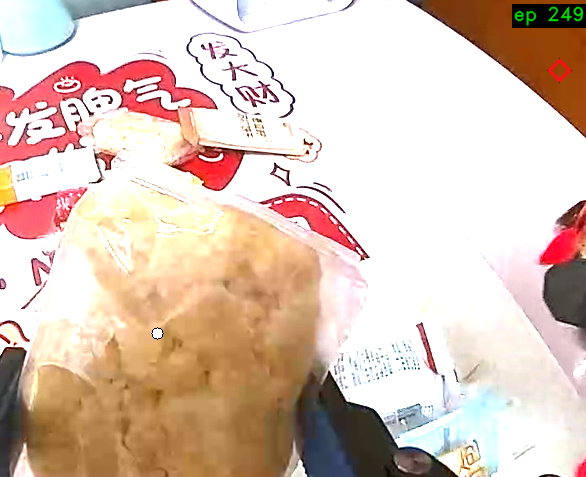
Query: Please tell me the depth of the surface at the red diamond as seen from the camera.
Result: 1814 mm
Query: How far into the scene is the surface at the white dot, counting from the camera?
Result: 89 mm
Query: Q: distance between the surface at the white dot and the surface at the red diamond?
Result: 2169 mm
